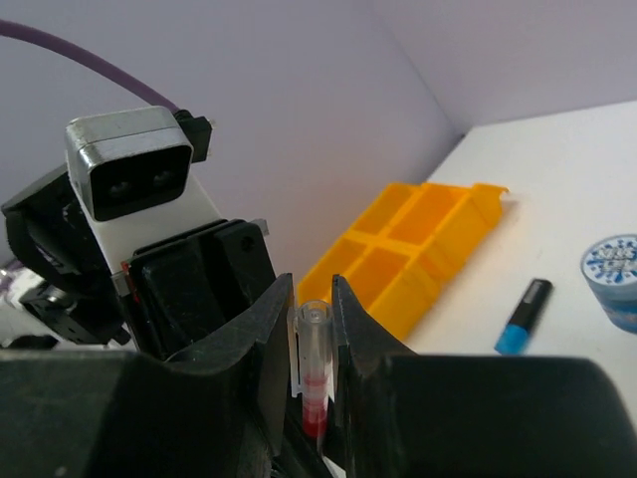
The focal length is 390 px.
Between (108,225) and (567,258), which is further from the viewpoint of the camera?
(567,258)

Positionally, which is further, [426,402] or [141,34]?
[141,34]

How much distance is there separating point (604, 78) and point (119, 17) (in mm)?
792

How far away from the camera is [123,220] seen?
0.575 ft

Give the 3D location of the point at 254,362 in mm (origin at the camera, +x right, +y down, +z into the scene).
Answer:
(-13, 23, 72)

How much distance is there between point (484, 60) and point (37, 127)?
0.790m

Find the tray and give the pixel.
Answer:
[397, 255]

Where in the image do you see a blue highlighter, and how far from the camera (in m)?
(522, 316), 0.442 m

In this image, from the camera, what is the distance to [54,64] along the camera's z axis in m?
0.616

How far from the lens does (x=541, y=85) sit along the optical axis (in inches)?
27.28

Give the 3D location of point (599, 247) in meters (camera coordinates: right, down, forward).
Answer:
(0.261, 0.011, 0.370)

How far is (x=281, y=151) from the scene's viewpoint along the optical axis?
0.784m

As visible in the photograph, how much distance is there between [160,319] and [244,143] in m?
0.627

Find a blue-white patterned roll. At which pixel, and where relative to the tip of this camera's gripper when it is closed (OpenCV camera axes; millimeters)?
(619,269), offset (265, 10, 192)

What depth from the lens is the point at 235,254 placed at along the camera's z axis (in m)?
0.181

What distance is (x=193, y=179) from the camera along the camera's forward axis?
19.2 cm

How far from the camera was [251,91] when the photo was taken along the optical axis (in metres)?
0.747

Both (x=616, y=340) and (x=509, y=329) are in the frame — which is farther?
(x=509, y=329)

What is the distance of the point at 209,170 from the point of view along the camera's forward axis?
0.732 m

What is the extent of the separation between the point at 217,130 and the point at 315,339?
0.675m
